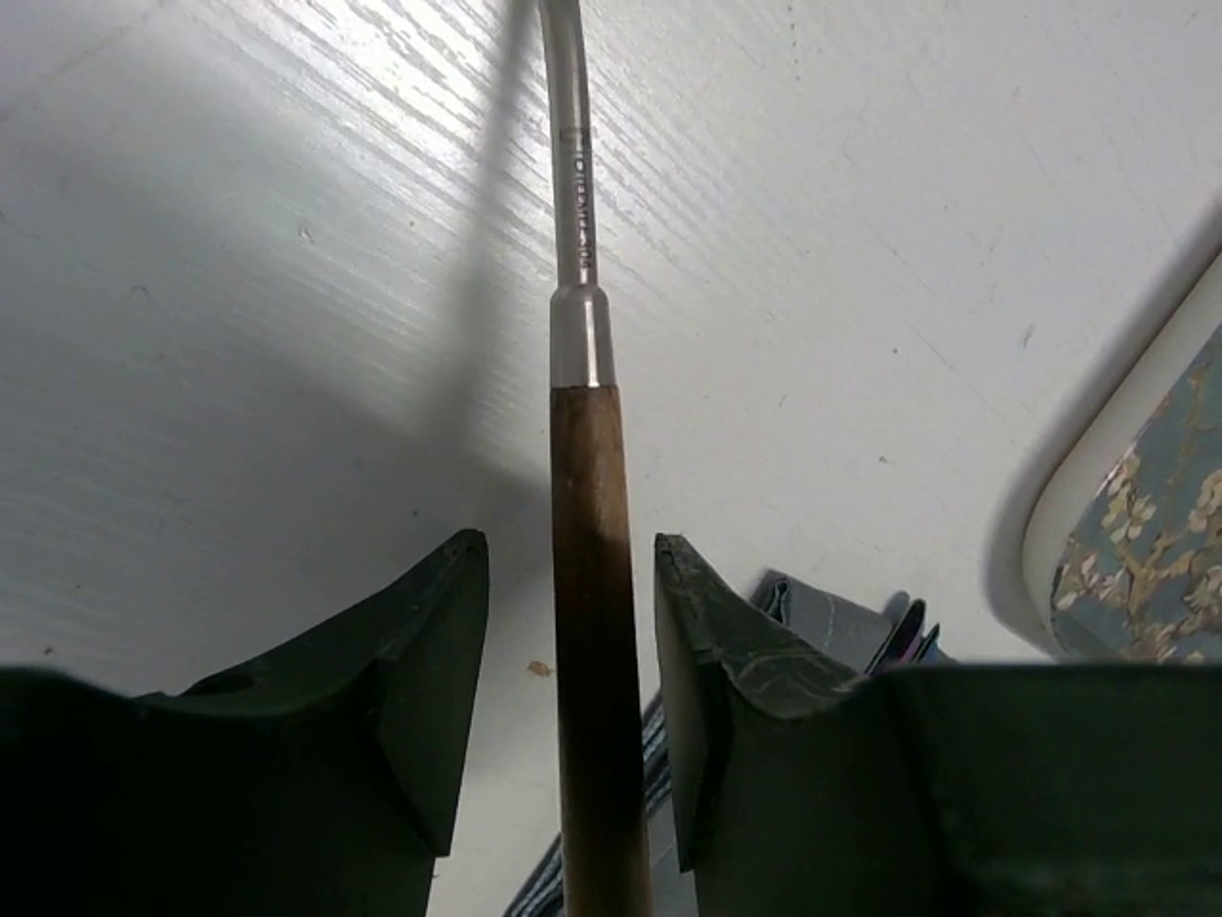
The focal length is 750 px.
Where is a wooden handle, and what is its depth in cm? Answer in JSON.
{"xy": [604, 841], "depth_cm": 11.0}
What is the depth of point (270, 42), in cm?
10.6
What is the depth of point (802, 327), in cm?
16.4
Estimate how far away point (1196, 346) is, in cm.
20.0
